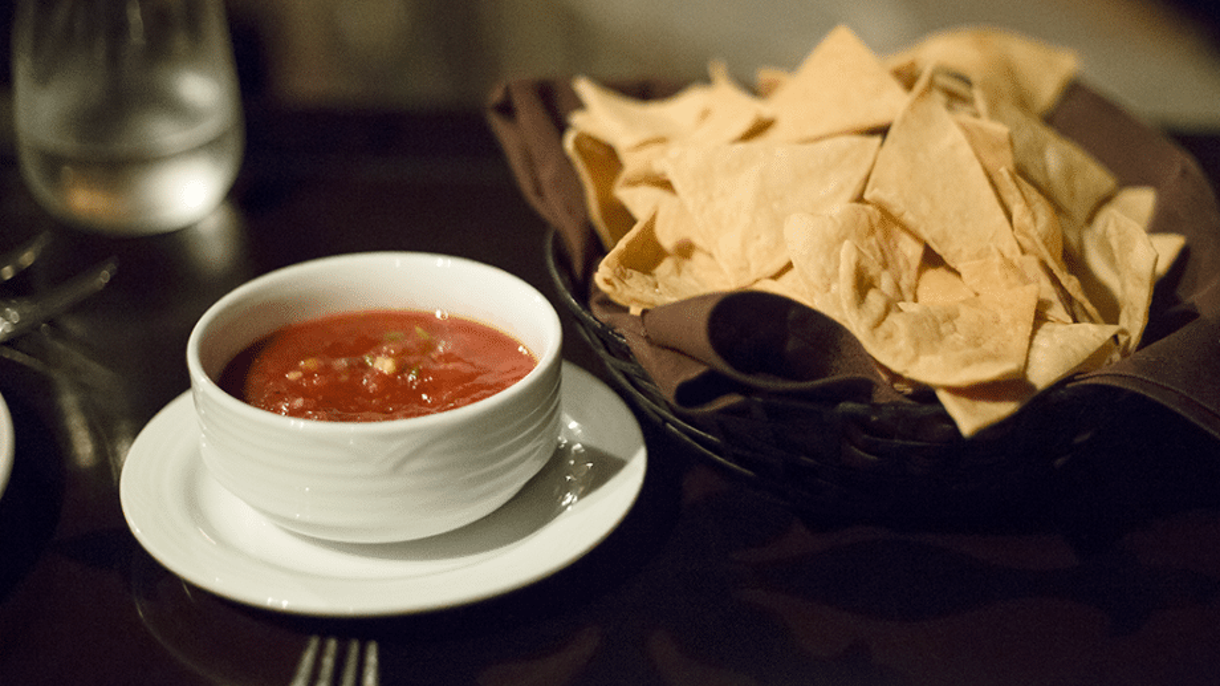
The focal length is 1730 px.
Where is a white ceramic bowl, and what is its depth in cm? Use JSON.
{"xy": [378, 451], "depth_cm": 50.1}
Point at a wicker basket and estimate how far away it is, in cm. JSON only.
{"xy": [859, 439], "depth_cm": 53.0}
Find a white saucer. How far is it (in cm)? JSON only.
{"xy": [385, 571], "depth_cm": 52.0}
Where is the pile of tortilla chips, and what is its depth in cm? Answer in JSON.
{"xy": [885, 212], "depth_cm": 61.0}
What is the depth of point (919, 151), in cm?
62.0
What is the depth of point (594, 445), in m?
0.573
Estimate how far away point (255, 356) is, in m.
0.556
